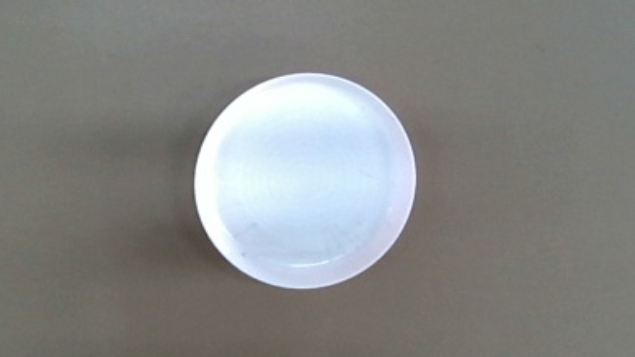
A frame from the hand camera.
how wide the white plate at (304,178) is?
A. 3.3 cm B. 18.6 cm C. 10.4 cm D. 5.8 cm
B

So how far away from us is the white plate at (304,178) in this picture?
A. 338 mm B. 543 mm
B

